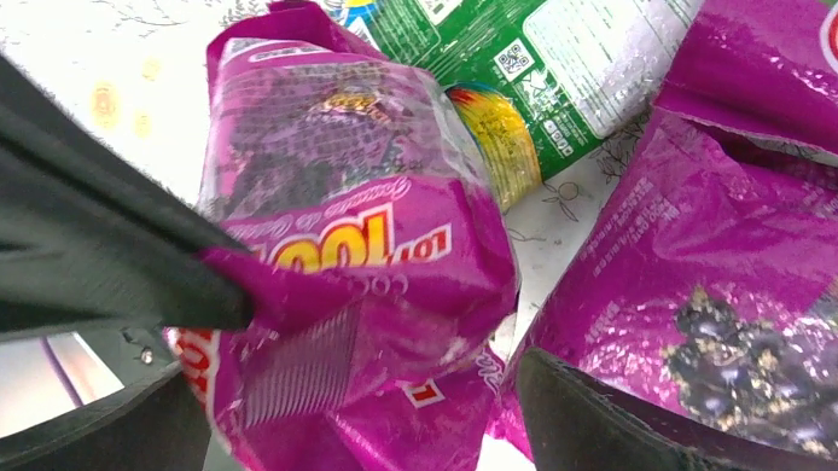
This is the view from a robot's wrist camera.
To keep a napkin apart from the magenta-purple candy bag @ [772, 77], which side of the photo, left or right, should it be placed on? Left
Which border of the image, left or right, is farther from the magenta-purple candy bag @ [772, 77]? Left
